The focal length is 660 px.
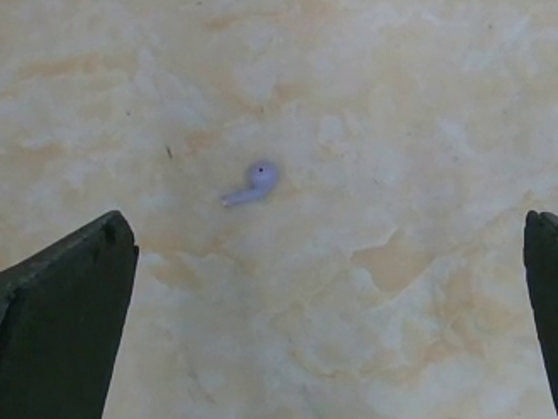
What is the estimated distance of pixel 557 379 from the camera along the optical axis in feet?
0.418

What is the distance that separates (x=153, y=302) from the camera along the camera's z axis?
1.166 ft

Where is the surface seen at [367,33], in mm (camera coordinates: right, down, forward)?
(50, -101, 370)

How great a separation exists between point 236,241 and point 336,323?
6.7 centimetres

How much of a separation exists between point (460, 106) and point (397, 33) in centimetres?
5.6

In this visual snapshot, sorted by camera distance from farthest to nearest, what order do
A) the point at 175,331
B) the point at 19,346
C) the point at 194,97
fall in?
1. the point at 194,97
2. the point at 175,331
3. the point at 19,346

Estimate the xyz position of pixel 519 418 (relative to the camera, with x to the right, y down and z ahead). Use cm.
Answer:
(11.7, 10.0, 32.2)

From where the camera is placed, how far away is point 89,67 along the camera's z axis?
1.270 ft

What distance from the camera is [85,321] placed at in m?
0.125

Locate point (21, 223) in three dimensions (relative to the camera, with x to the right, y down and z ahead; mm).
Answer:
(-140, 7, 373)

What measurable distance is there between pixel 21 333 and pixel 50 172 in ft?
0.962

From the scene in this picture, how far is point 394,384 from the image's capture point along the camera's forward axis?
0.332 m

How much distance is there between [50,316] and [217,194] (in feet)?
0.831

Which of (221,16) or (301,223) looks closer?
(301,223)

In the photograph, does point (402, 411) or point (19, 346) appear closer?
point (19, 346)

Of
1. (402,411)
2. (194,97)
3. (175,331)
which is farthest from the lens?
(194,97)

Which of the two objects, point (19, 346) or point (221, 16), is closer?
point (19, 346)

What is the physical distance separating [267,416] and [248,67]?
186 millimetres

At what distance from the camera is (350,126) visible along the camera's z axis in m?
0.360

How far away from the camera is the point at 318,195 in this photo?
355 mm

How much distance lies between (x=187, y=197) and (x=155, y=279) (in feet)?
0.150

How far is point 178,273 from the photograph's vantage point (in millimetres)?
357

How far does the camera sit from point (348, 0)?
37.5 cm
